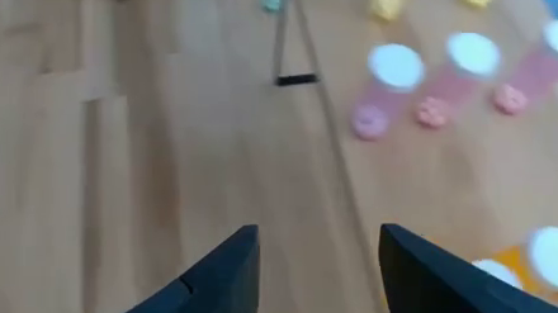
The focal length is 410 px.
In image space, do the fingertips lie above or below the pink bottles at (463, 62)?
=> The fingertips appear below the pink bottles at (463, 62) in the picture.
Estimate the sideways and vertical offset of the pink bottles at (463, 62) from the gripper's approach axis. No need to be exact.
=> Move 8 centimeters right and 3 centimeters up.
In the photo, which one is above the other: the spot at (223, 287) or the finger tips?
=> The finger tips appear above the spot at (223, 287) in the photo.
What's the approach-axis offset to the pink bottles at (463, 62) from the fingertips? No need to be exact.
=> About 12 centimeters along the axis.
